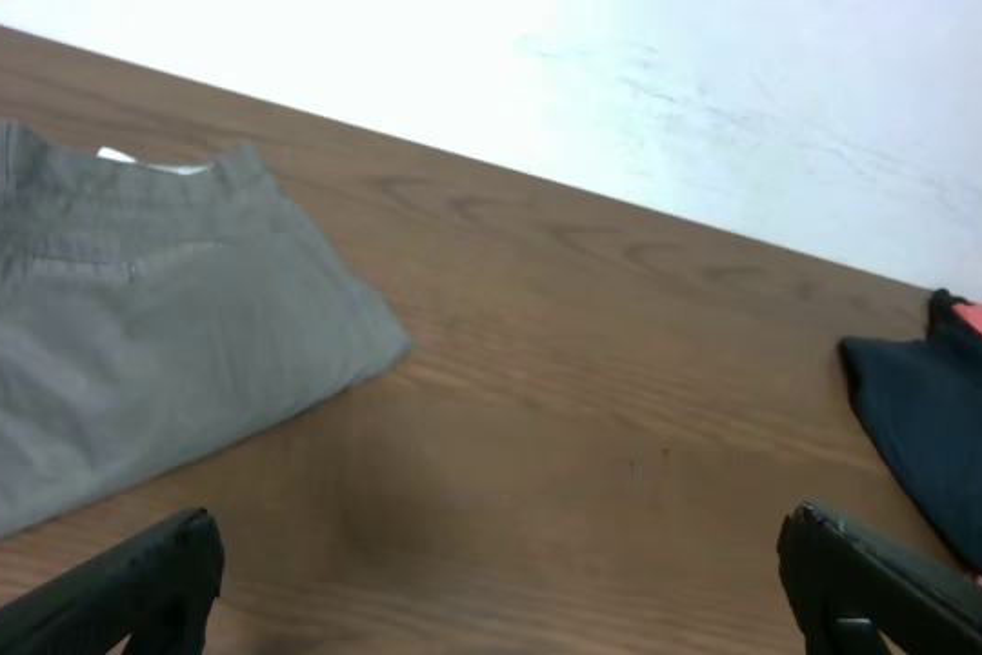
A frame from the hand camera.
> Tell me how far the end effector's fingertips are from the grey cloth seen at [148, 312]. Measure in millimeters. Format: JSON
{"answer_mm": 391}
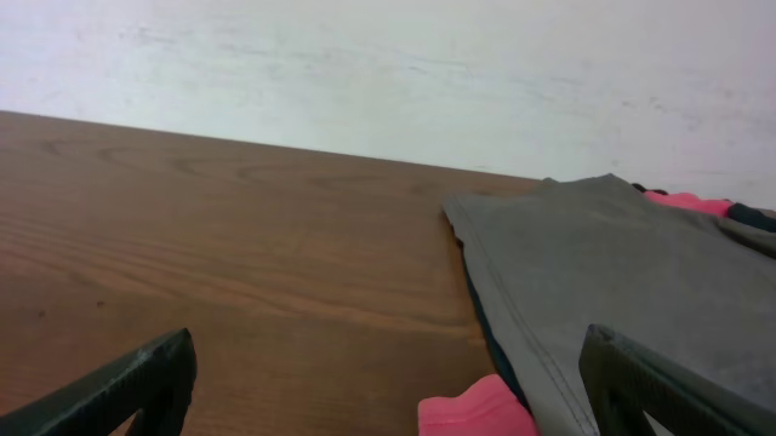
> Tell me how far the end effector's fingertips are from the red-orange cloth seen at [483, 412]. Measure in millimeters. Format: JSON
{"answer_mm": 180}
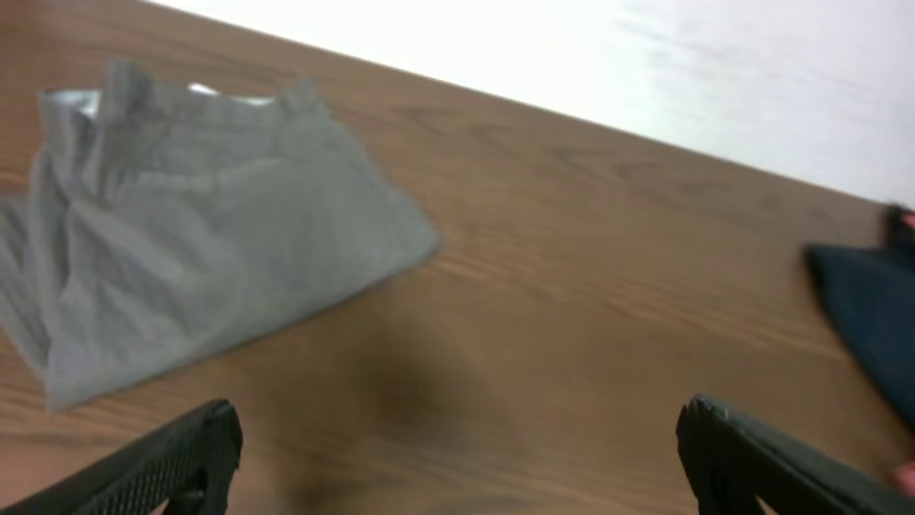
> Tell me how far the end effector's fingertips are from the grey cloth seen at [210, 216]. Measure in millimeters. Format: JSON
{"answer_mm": 358}
